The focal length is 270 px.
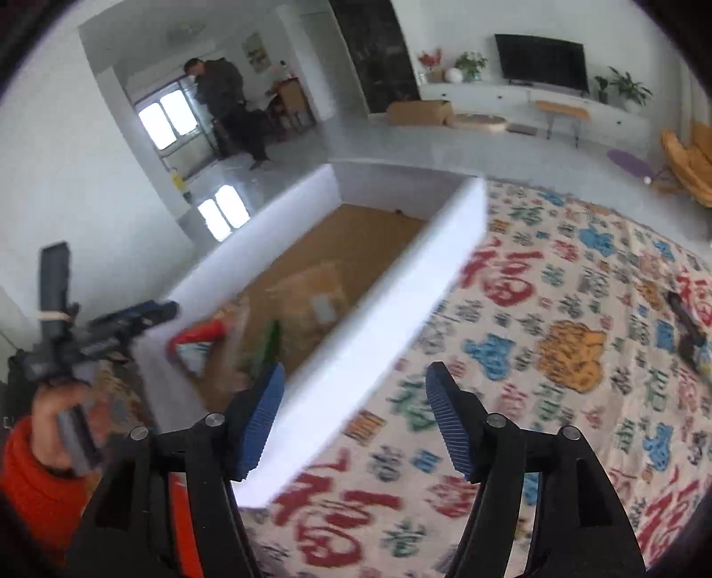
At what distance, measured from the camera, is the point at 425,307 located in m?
0.305

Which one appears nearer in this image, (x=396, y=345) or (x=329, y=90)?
(x=396, y=345)

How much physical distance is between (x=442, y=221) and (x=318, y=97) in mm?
4207

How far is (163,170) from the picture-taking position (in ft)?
7.075

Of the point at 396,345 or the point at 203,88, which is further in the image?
the point at 203,88

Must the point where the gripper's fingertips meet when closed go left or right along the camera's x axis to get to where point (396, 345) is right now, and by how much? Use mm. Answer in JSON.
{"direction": "right", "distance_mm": 45}

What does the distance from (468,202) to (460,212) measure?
2.5 centimetres

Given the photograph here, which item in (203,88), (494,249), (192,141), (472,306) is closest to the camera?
(472,306)

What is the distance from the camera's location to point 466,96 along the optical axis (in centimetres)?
198.0

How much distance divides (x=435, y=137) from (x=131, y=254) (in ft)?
8.500

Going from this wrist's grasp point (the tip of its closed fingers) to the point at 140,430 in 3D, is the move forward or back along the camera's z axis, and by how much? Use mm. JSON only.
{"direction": "back", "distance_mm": 68}

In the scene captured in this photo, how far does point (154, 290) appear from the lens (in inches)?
63.80

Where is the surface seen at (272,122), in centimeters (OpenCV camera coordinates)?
(-117.6, -253.7, 336.3)

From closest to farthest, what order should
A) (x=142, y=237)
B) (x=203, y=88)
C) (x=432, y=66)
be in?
(x=142, y=237)
(x=432, y=66)
(x=203, y=88)

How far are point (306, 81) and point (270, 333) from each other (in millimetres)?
4163

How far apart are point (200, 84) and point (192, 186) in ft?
5.371

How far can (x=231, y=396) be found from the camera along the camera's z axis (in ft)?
1.068

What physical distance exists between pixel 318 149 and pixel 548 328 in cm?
297.1

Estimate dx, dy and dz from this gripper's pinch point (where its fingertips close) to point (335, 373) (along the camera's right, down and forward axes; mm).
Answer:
(-14, 27, 84)

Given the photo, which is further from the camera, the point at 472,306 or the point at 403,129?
the point at 403,129

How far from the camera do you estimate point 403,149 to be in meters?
2.040

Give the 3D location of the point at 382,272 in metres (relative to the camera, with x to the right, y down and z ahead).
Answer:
(0.044, -0.032, 0.400)

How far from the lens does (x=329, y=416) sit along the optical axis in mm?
234

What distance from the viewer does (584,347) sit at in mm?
219

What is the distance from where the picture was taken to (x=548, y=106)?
1394 millimetres

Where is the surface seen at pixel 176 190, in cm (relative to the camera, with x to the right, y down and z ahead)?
(-187.2, -110.8, 233.6)

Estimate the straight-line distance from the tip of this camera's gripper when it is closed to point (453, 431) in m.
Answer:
0.060
